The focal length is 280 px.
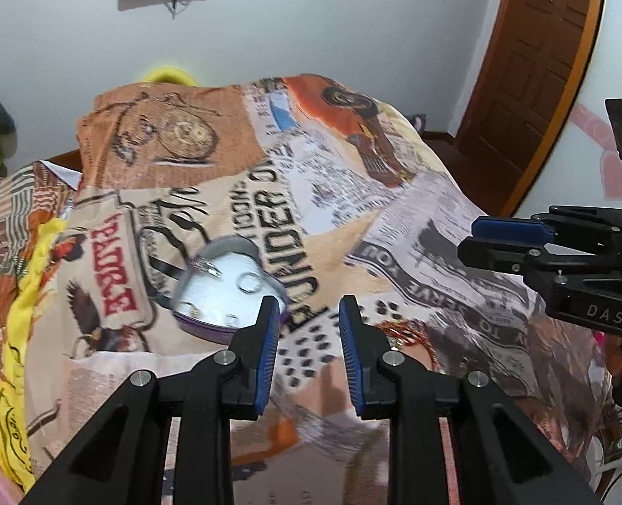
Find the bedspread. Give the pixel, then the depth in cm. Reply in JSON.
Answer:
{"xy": [402, 223], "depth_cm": 31.3}

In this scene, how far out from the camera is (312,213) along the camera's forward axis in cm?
33.9

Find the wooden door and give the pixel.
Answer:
(535, 67)

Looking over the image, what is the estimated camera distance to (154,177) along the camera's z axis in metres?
0.420

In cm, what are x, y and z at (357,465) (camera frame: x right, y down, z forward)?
(2.9, 13.4, 13.7)

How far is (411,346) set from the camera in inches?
8.25

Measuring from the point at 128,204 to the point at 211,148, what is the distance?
8.04 inches

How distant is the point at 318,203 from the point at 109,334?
281mm

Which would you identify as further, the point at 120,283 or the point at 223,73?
the point at 223,73

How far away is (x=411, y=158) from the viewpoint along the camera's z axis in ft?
1.881

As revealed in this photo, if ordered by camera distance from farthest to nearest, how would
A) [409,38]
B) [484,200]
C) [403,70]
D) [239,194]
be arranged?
1. [484,200]
2. [403,70]
3. [409,38]
4. [239,194]

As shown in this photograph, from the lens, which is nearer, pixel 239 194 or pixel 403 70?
pixel 239 194

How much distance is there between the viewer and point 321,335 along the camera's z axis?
0.719 feet

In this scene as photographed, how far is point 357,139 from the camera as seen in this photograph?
581 millimetres

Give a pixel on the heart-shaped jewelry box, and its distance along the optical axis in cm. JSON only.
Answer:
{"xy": [227, 282], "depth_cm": 24.9}

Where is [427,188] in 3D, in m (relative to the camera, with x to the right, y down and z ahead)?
(0.183, -0.099, 0.410)

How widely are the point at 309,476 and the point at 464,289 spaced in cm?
22.9

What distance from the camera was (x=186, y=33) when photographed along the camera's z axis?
88.1cm

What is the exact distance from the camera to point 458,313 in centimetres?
23.4

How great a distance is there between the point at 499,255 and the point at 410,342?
0.112 metres
